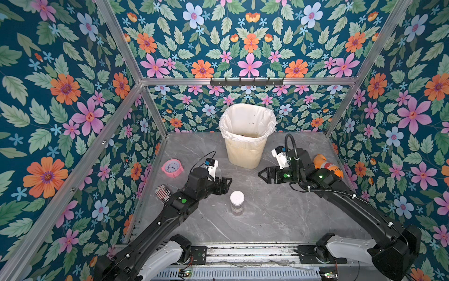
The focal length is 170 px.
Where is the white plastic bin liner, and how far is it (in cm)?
(246, 122), 99.3 cm
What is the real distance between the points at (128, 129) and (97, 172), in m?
0.271
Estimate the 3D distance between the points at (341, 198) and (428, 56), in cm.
62.5
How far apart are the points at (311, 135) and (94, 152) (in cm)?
121.4
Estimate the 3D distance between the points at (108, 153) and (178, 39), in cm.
60.5
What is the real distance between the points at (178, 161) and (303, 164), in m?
0.734
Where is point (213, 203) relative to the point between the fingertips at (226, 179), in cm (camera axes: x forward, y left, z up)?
12.7, 7.9, -15.4
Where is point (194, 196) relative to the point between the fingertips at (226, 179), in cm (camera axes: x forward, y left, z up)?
-19.8, 9.6, -2.4
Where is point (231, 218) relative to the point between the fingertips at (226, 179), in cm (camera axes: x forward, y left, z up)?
8.1, -1.9, -21.4
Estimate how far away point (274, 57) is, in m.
0.860
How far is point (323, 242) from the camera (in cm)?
65.1
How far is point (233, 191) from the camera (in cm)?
77.1
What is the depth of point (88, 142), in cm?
65.0
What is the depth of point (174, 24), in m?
0.749
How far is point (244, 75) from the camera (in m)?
0.936
